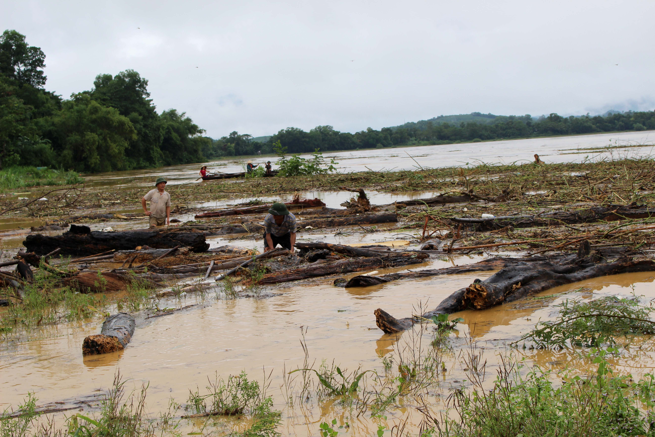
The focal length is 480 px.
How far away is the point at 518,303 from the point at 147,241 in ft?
22.1

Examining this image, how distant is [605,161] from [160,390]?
24.4 m

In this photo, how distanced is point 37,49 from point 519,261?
267 ft

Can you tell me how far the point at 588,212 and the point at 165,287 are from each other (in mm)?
8021

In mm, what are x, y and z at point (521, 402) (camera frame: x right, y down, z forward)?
(1003, 952, 2475)

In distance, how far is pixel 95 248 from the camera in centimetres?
893

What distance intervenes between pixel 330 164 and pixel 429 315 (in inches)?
1021

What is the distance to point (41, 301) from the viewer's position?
6070mm

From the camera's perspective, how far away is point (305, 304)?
5.53 m

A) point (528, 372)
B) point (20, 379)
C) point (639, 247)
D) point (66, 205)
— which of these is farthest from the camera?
point (66, 205)

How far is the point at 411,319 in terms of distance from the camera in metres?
4.45

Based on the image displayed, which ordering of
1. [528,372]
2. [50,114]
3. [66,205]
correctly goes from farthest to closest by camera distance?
[50,114] → [66,205] → [528,372]

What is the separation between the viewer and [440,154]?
65.6m

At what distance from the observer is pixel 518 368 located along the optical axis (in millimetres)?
3016

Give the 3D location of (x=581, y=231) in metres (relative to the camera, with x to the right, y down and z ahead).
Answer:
(4.04, 0.21, 7.60)

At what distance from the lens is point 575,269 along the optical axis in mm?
5695

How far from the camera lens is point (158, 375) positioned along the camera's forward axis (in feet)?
12.1

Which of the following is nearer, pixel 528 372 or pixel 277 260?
pixel 528 372

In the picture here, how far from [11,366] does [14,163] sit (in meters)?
49.3

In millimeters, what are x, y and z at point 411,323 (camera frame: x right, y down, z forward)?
(771, 966, 4391)

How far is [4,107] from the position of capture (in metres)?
45.6

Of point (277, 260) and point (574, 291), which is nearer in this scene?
point (574, 291)
